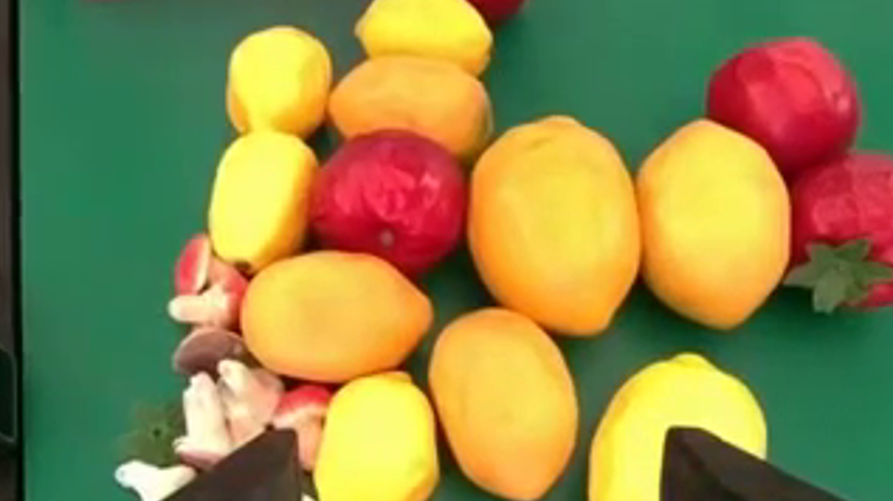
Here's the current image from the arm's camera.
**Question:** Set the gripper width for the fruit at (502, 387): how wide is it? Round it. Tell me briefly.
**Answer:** Something like 0.05 metres.

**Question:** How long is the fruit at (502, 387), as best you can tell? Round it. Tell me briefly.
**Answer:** Around 0.08 metres long.

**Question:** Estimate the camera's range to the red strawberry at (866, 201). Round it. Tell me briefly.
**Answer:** It's about 0.40 metres away.

